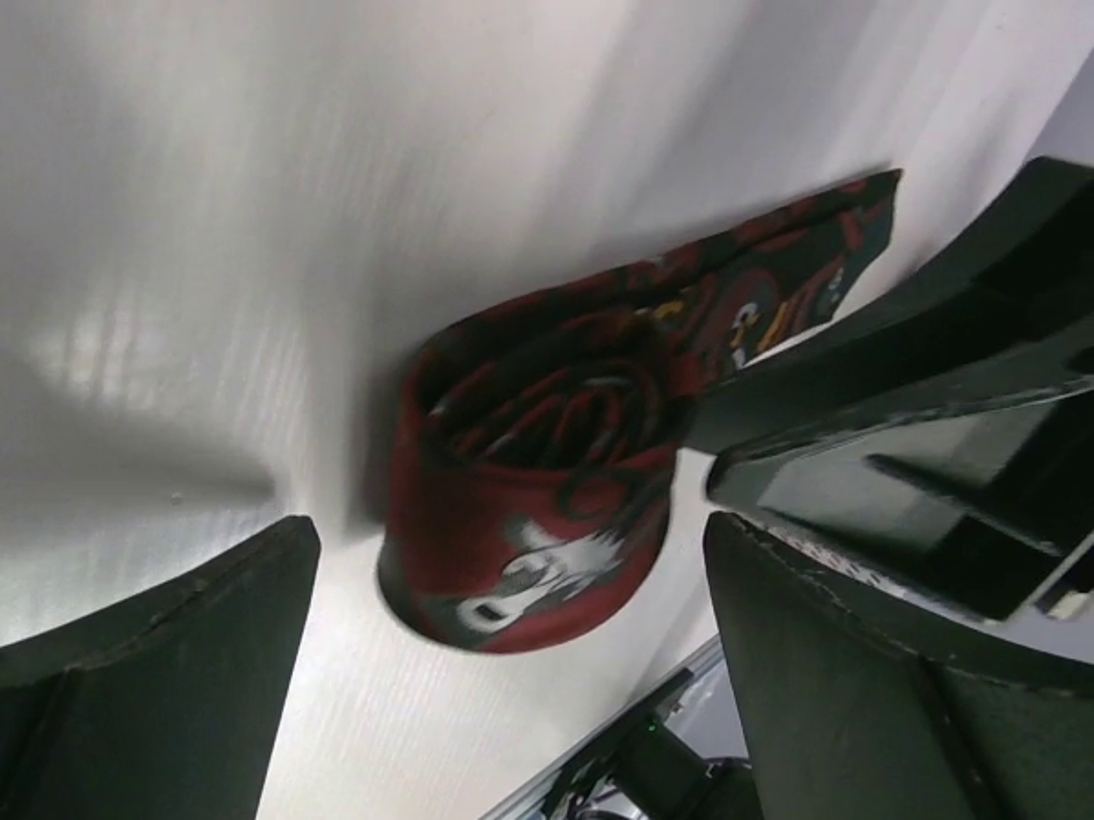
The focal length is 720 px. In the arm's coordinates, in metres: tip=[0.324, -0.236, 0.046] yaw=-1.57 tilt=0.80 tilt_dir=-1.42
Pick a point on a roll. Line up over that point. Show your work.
Roll: at (509, 551)
Spot straight below the gripper: (502, 520)
Error right in the image ≈ -0.005 m
Error up in the image ≈ 0.000 m
Image right, in the arm's axes = (cos(yaw), sin(yaw)) = (cos(-1.57), sin(-1.57)) = (0.001, -1.000)
Image up, in the arm's axes = (-sin(yaw), cos(yaw)) = (1.000, 0.001)
Move = error right · image right + error up · image up = -0.005 · (0.001, -1.000) + 0.000 · (1.000, 0.001) = (0.000, 0.005) m
New position = tip + move = (0.324, -0.236) + (0.000, 0.005) = (0.324, -0.231) m
Distance to move = √(0.000² + 0.005²) = 0.005 m
Lined up already (within 0.02 m)? 0.005 < 0.02, so yes
